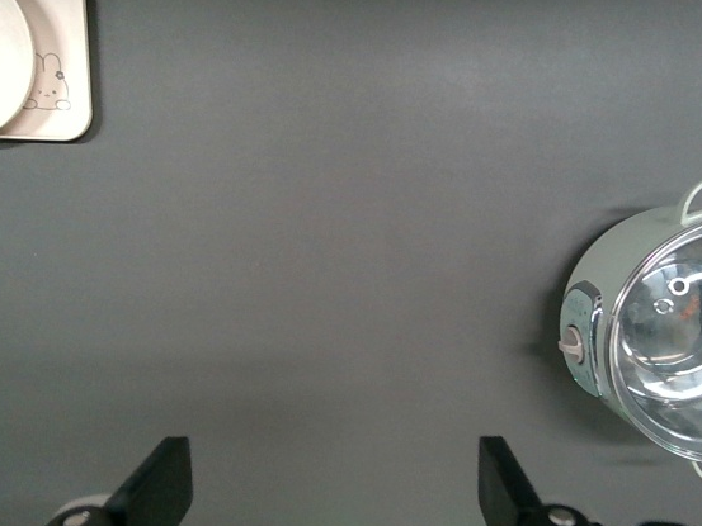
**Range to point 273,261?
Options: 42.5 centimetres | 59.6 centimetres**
59.6 centimetres

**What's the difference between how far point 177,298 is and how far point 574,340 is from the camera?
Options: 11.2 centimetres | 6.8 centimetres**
11.2 centimetres

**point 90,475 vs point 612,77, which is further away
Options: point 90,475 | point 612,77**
point 90,475

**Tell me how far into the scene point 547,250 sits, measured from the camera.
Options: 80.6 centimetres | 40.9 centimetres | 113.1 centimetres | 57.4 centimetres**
57.4 centimetres

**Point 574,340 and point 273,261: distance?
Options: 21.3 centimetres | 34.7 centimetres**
34.7 centimetres

